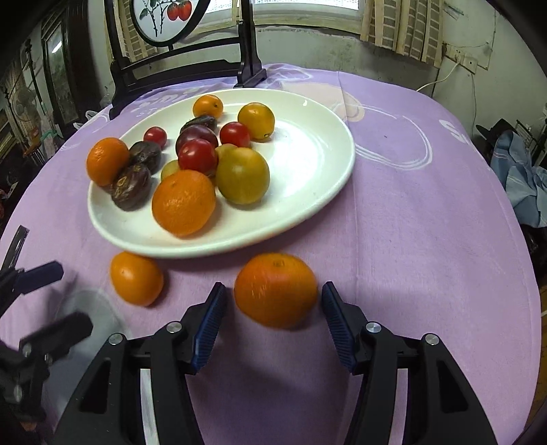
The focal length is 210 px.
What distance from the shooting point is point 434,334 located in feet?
0.200

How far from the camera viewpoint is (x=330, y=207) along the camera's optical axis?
0.502 ft

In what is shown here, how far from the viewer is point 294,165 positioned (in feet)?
0.579

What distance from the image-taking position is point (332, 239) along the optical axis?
0.139 meters

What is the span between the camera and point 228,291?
124 mm

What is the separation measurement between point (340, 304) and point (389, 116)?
0.283m

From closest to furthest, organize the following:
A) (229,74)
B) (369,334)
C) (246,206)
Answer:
(369,334)
(246,206)
(229,74)

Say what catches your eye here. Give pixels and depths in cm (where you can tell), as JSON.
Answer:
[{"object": "white plate", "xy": [308, 205], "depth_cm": 11.5}, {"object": "black-framed round screen", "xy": [181, 34]}]

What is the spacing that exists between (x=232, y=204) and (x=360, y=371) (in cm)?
13.4

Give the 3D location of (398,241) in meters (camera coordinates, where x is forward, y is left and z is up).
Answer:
(0.134, -0.089, -0.006)

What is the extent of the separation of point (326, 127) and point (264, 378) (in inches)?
8.49

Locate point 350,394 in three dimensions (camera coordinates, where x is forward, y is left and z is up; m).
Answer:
(0.085, -0.042, -0.089)

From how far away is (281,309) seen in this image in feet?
0.303

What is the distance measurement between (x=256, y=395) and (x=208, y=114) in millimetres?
258

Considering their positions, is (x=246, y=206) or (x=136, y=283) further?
(x=246, y=206)

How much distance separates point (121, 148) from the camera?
0.137 m

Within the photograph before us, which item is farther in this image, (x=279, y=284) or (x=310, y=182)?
(x=310, y=182)

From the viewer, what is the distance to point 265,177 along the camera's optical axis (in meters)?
0.134
